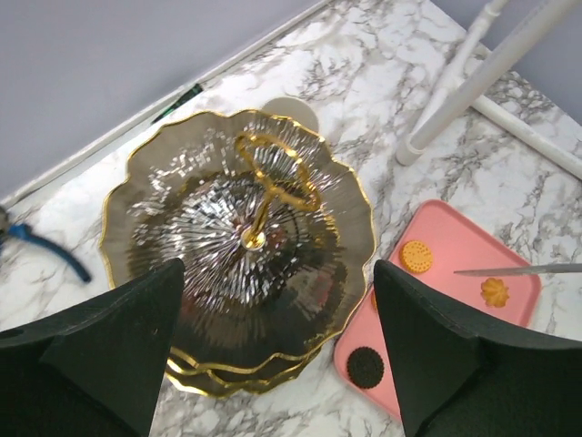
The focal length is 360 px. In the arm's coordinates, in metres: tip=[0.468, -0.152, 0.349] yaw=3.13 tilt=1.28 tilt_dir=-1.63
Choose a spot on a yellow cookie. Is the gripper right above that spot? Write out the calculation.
Yellow cookie: pixel (415, 252)
Spot straight below the gripper: (261, 304)
Error right in the image ≈ 0.236 m
Error up in the image ≈ 0.121 m
Image right, in the arm's axes = (cos(yaw), sin(yaw)) = (cos(3.13), sin(3.13)) = (-1.000, 0.012)
Image up, in the arm's axes = (-sin(yaw), cos(yaw)) = (-0.012, -1.000)
Move = error right × image right + error up × image up = 0.236 × (-1.000, 0.012) + 0.121 × (-0.012, -1.000) = (-0.237, -0.118) m
Goal = tip + move = (0.468, -0.152) + (-0.237, -0.118) = (0.231, -0.270) m
Distance to move = √((-0.237)² + (-0.118)²) = 0.265 m
Lined up (within 0.02 m)? 0.265 ≥ 0.02, so no
